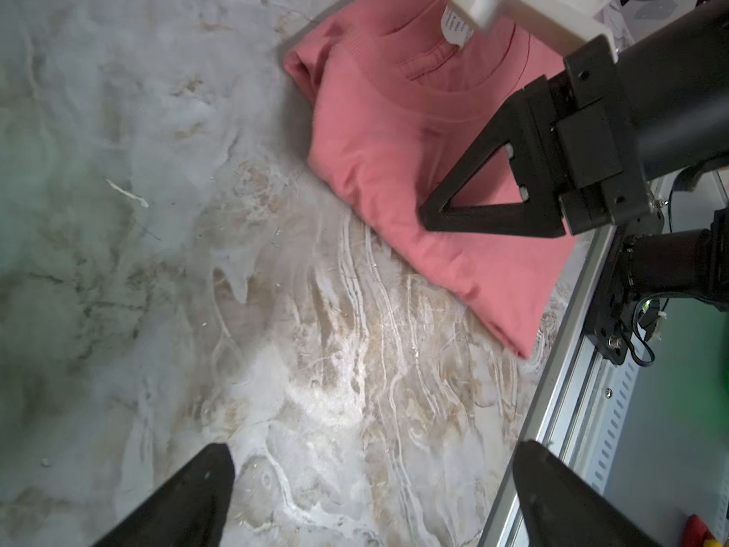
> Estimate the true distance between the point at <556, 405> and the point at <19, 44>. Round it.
roughly 40 centimeters
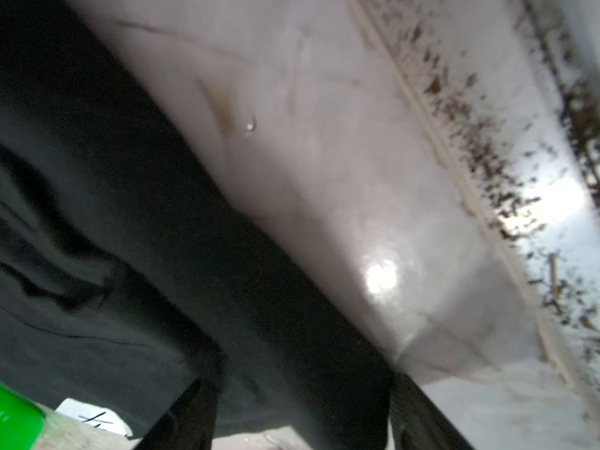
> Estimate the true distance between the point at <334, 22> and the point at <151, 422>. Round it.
roughly 18 centimeters
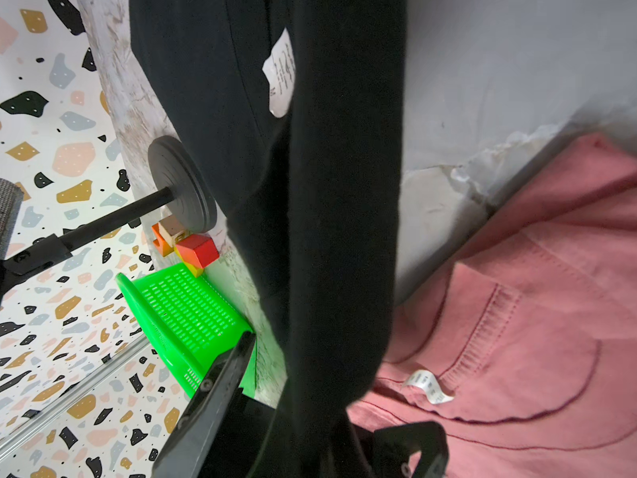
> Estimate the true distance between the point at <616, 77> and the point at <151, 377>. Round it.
roughly 112 centimeters
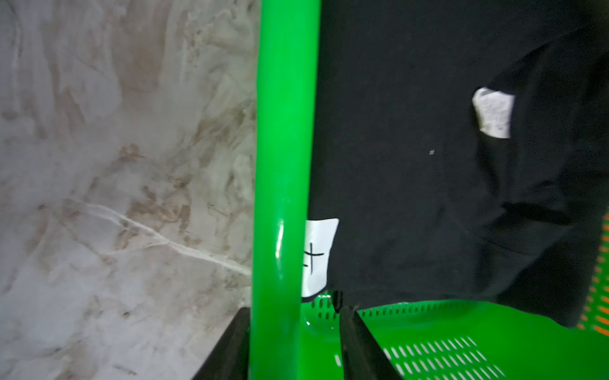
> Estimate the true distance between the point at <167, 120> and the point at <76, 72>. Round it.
roughly 5 centimeters
